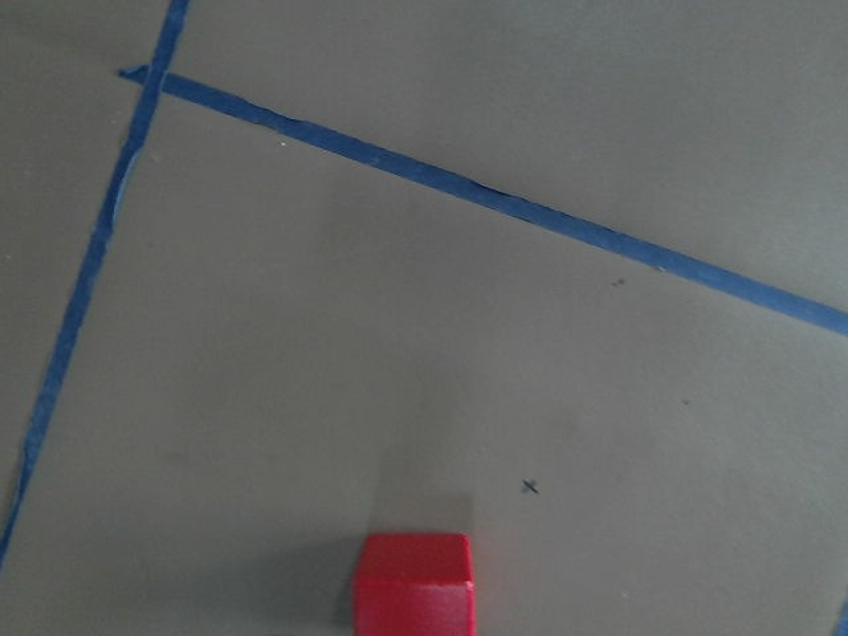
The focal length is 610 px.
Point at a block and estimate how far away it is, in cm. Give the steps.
Position in the image: (414, 579)
Endpoints: (354, 584), (473, 584)
Size in pixels = 473 - 354 = 119 px
Actual size ≈ 5.0 cm
Depth = focal length × actual size / size in pixels = 610 × 5.0 / 119 = 25.6 cm
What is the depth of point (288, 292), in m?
0.30
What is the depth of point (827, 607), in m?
0.30
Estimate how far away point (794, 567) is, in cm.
29.6
